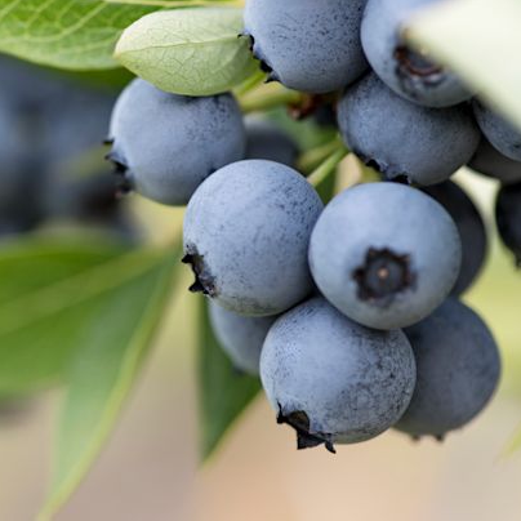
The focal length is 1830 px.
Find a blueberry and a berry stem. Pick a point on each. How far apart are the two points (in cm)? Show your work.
Blueberry: pixel (335, 375), depth ≈ 17.6 cm
Berry stem: pixel (267, 98), depth ≈ 19.9 cm
Offset across the image ≈ 2.8 cm
Depth offset = 19.9 − 17.6 = 2.3 cm
Straight-line distance = √(offset across the image² + depth offset²) = √(2.8² + 2.3²) = 3.6 cm
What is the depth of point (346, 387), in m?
0.176
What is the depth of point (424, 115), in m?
0.176
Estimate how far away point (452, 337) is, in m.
0.188
